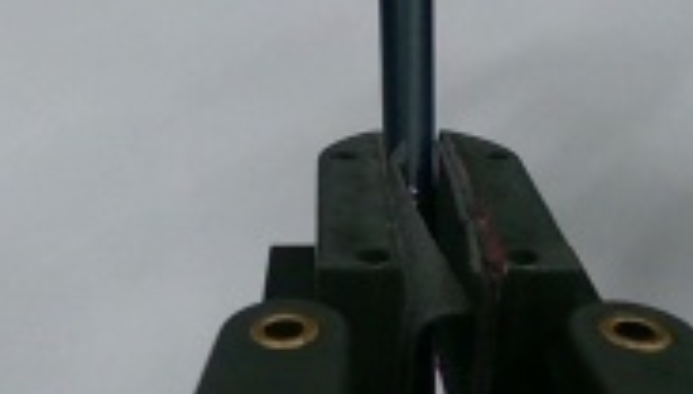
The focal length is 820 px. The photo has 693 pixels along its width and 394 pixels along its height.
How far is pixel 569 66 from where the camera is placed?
1.114 feet

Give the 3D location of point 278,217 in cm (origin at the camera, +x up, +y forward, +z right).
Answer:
(-0.6, 23.6, -2.0)

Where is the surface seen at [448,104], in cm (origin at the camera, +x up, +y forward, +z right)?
(3.4, 30.0, 3.7)

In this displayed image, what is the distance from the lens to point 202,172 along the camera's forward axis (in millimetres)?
248

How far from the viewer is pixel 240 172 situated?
25.1cm

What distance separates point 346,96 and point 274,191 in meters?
0.063

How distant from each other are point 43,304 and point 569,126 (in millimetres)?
193

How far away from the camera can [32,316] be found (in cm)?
19.5

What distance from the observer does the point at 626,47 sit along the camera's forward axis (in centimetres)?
36.0

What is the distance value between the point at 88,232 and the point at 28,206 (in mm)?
20

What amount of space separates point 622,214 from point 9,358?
18.4 cm

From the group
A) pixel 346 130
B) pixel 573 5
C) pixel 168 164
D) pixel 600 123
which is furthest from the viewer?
pixel 573 5

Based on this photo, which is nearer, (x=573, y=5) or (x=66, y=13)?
(x=66, y=13)

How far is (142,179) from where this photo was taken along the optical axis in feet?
0.789

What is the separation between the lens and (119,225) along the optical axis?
22.4cm

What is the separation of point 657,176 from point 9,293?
20.9 cm

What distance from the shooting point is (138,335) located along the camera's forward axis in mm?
195

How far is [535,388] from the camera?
74 mm

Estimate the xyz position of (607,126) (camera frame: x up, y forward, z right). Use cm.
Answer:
(2.6, 30.5, 9.6)

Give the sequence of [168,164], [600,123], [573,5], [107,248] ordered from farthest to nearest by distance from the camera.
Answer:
1. [573,5]
2. [600,123]
3. [168,164]
4. [107,248]

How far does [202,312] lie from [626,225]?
0.445 ft

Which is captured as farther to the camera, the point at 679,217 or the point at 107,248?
the point at 679,217
